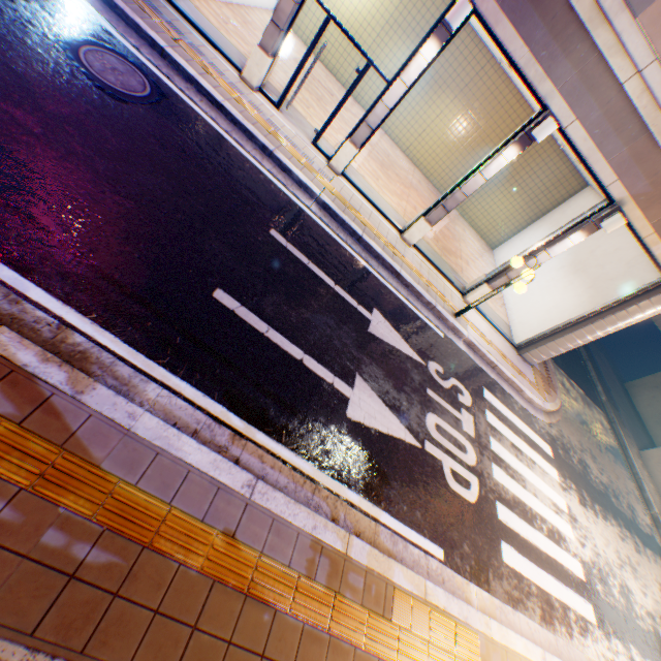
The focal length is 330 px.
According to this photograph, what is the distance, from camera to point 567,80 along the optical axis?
6715 millimetres

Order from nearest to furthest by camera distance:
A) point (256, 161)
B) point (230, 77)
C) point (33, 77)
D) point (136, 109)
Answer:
point (33, 77), point (136, 109), point (256, 161), point (230, 77)

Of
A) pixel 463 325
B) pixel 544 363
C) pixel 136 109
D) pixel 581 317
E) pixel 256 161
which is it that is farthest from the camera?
pixel 544 363

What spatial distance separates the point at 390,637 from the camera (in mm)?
3699

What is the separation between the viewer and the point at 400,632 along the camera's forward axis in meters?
3.80

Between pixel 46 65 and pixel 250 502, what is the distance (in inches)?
264

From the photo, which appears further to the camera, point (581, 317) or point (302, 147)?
point (581, 317)

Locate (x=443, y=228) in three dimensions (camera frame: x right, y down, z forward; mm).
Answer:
(4515, -4062, 13195)

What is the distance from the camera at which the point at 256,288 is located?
5.32 m

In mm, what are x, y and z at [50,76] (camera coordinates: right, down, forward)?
(-4050, -3662, 4773)

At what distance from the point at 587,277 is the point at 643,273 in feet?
5.19

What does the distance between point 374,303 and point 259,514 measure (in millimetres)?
5017

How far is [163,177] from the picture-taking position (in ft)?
17.1

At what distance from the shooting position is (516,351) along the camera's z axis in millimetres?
11422

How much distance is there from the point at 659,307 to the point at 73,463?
42.6ft

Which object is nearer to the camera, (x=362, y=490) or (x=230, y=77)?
(x=362, y=490)

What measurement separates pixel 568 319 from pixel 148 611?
12.2 meters

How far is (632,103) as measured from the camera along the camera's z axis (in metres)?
6.61

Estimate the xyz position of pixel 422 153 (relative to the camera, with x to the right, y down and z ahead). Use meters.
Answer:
(4.12, -7.89, 14.73)

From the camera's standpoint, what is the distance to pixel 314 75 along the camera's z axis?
1223 cm

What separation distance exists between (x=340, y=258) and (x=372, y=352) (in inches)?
92.1

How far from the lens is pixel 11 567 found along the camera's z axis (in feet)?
7.43

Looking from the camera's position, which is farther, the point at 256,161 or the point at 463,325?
the point at 463,325
